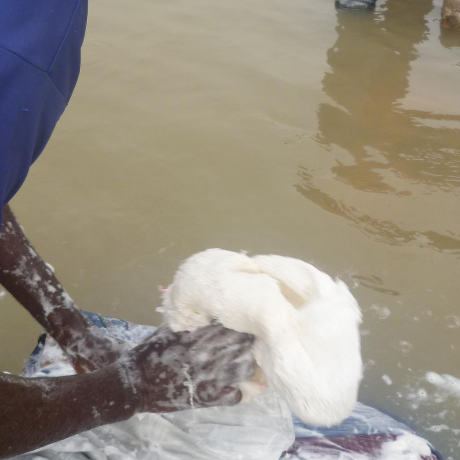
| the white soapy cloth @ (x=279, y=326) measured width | 7.0 in |
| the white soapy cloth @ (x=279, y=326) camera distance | 46.0 in |
